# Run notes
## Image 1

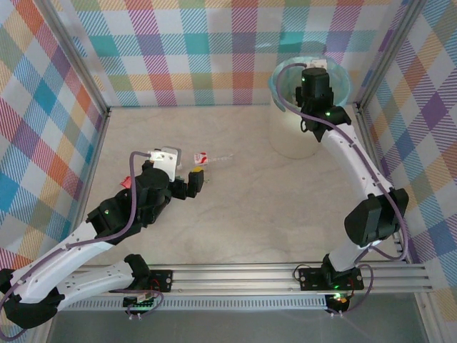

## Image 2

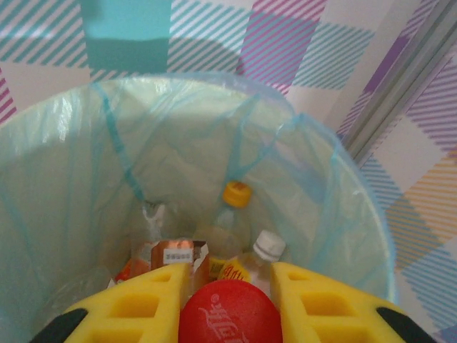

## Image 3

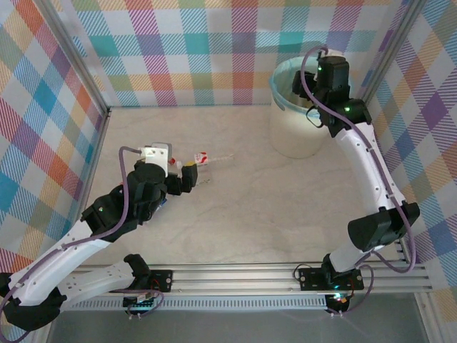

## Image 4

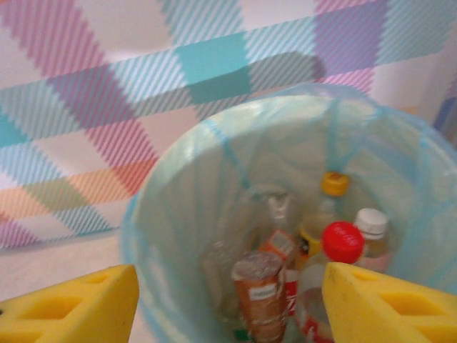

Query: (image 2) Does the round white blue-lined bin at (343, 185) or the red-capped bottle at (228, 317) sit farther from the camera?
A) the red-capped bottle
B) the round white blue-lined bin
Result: B) the round white blue-lined bin
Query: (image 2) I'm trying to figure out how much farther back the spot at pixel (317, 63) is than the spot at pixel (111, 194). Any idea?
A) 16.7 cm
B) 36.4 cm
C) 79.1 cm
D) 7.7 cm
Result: D) 7.7 cm
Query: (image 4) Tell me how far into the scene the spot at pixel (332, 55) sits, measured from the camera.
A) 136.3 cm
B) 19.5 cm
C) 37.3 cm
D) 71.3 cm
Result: C) 37.3 cm
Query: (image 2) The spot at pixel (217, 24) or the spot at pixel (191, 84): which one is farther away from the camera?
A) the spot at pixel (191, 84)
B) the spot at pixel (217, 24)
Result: B) the spot at pixel (217, 24)
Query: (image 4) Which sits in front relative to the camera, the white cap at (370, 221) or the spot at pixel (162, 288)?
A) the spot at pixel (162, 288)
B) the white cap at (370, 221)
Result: A) the spot at pixel (162, 288)
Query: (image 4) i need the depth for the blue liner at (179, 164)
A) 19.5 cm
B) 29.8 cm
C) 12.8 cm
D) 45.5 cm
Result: B) 29.8 cm
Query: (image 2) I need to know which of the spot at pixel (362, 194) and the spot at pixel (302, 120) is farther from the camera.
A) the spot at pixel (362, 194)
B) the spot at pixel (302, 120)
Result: B) the spot at pixel (302, 120)
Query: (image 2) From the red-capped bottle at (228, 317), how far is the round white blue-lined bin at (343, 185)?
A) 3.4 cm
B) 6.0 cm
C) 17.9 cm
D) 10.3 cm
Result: C) 17.9 cm
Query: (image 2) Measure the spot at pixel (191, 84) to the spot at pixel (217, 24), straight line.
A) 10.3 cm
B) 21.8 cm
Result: A) 10.3 cm
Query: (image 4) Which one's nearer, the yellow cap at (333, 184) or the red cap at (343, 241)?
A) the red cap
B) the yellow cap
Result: A) the red cap
